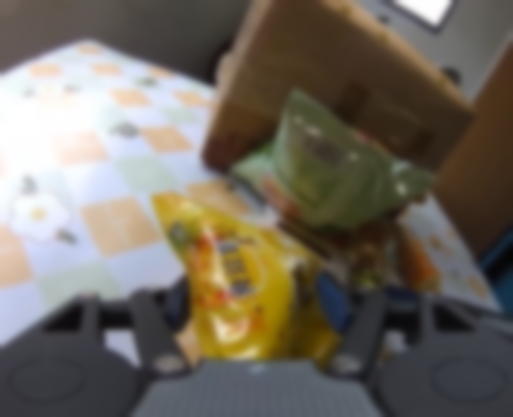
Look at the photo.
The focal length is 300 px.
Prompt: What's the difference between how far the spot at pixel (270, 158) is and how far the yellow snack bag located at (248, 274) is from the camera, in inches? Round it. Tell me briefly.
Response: by 6 inches

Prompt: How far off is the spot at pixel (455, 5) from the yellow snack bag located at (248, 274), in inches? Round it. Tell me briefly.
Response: Roughly 66 inches.

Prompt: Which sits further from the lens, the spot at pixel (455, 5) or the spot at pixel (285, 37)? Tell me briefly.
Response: The more distant is the spot at pixel (455, 5).

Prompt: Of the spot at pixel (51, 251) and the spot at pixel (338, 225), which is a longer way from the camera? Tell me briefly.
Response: The spot at pixel (338, 225) is further.

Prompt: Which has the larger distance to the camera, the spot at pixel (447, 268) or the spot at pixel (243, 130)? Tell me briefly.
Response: I'd go with the spot at pixel (447, 268).

